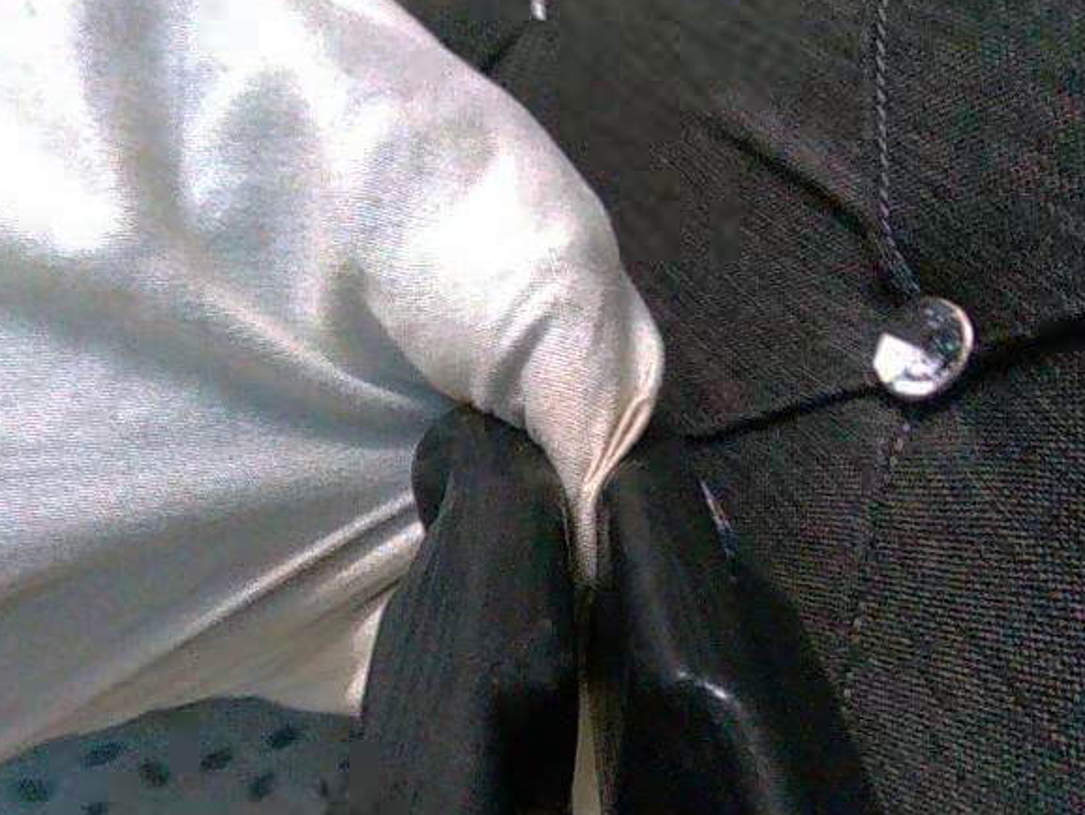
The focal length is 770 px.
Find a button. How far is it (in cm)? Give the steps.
Position in the image: (920, 346)
Edge pixels: (895, 320), (955, 380)
Apparent size = sqrt((955 - 895)^2 + (380 - 320)^2) = 85 px
Actual size: about 1.3 cm
Distance from the camera = focal length * actual size / apparent size = 770 * 1.3 / 85 = 11.8 cm
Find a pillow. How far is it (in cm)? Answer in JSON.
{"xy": [237, 318], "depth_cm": 8.9}
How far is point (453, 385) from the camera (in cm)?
8.9
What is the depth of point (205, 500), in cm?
9.1
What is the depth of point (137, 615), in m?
0.095
